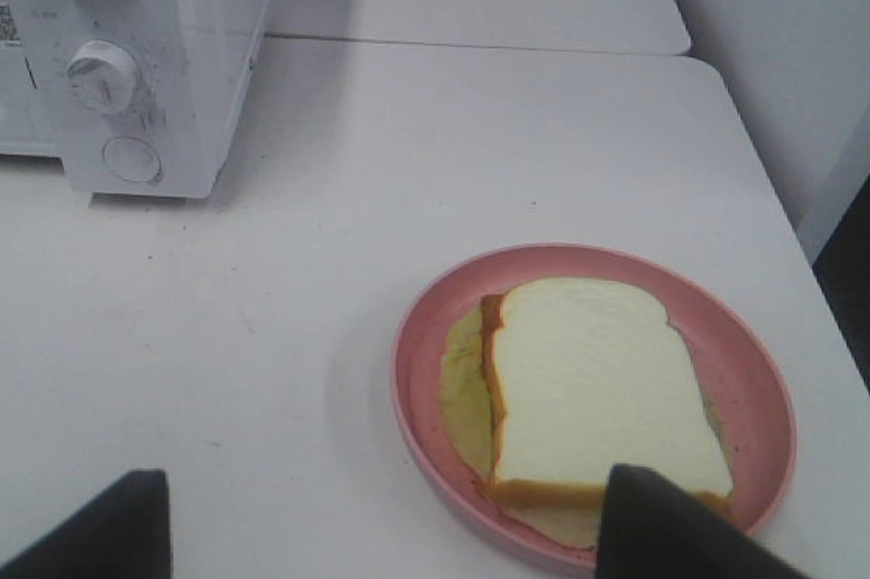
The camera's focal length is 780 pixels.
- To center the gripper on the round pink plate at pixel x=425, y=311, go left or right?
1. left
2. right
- 2
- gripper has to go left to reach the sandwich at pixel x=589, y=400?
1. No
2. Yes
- 1
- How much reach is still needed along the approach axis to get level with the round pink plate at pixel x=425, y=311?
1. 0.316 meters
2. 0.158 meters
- 1
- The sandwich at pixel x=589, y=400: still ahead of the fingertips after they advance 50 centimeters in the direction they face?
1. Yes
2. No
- 2
